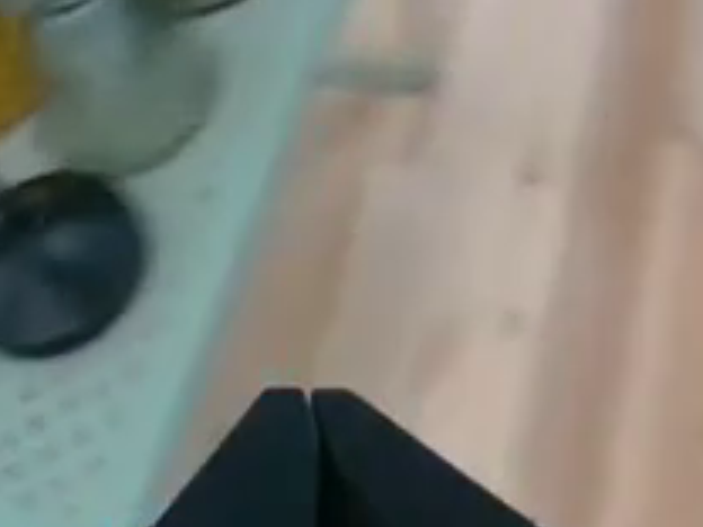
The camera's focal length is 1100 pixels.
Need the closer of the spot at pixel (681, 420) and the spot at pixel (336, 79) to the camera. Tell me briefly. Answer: The closer one is the spot at pixel (681, 420).
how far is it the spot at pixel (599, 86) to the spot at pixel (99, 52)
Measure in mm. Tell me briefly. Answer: That's roughly 289 mm.
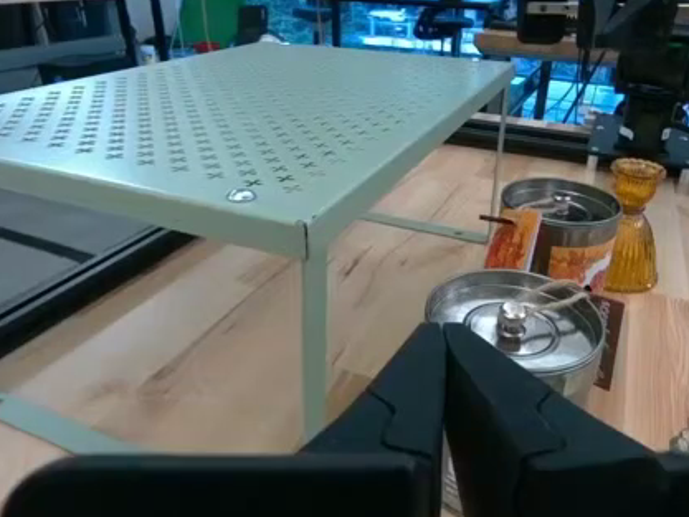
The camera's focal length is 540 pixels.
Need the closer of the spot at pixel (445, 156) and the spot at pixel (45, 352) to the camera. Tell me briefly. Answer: The closer one is the spot at pixel (45, 352).
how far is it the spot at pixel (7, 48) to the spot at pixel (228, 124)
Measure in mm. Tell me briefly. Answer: That's roughly 3291 mm.
